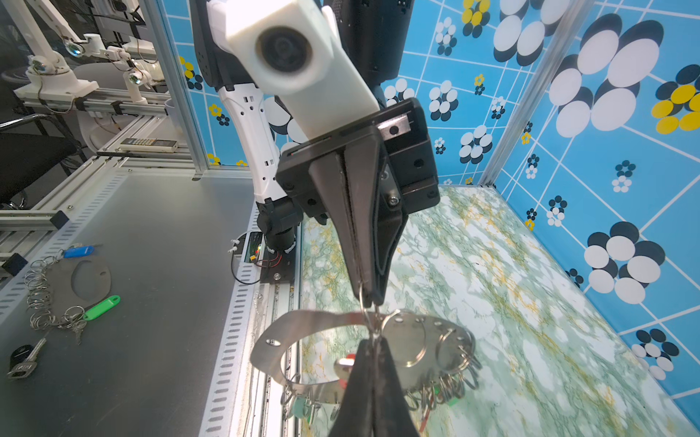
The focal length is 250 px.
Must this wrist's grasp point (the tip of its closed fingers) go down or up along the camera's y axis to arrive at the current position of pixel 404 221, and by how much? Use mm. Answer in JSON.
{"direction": "up", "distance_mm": 44}

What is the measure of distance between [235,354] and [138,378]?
0.433 feet

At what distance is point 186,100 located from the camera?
62.2 cm

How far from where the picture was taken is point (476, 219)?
0.787m

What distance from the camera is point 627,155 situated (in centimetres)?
58.2

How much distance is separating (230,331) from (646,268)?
0.881 meters

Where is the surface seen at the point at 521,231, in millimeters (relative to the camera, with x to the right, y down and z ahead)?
(477, 59, 779)

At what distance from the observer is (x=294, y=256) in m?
0.569

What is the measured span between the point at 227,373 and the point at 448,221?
2.084ft

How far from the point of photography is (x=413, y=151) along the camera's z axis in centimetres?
15.6

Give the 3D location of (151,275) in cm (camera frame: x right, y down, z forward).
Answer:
(-43.5, 11.9, 48.8)

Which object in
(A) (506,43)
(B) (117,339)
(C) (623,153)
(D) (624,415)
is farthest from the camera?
(A) (506,43)

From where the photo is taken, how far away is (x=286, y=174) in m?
0.165

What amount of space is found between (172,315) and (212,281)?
0.080 m

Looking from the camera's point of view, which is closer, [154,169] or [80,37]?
[154,169]

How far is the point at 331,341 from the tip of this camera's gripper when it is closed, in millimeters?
410

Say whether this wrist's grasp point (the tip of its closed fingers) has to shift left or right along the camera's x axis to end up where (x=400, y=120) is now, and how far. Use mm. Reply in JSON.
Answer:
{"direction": "right", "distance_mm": 20}

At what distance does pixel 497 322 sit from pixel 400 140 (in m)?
0.538

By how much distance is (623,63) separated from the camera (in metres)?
0.587

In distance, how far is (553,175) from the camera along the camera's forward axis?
2.466 feet

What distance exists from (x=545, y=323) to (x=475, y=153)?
574mm

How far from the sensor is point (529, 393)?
0.447 m

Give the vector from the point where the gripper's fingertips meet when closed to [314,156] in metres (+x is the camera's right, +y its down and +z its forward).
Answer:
(-0.034, -0.083, 0.061)

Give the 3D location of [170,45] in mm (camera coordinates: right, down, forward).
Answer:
(-452, -353, 554)

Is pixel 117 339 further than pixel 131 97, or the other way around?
pixel 131 97

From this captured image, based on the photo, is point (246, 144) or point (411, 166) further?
point (246, 144)

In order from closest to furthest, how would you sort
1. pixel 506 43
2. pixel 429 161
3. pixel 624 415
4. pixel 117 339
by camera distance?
pixel 429 161 < pixel 117 339 < pixel 624 415 < pixel 506 43
